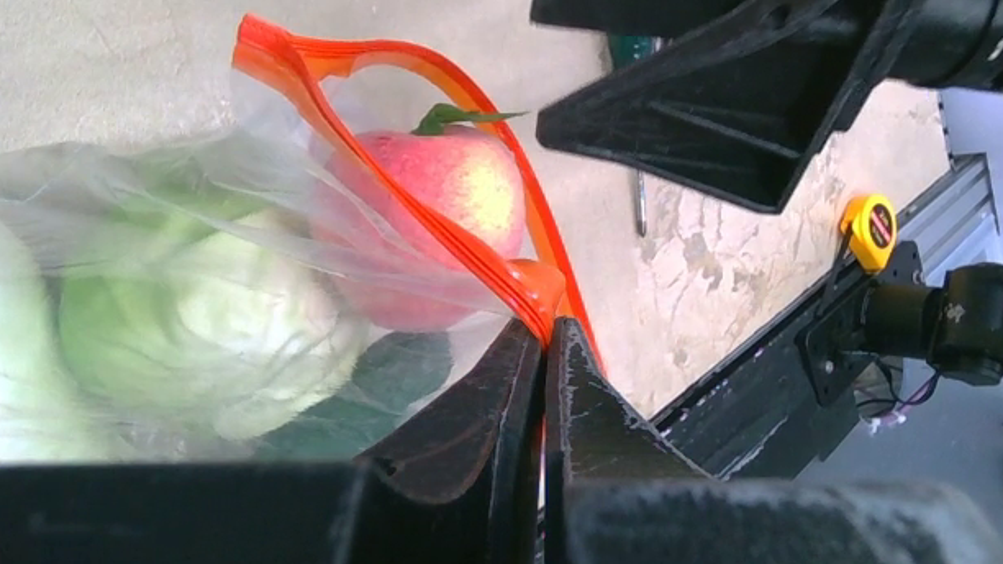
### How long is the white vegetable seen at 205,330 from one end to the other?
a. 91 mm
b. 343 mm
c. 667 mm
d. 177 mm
a

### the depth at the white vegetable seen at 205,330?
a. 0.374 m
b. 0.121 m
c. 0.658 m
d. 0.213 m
d

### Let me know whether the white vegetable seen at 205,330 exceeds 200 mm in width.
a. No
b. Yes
a

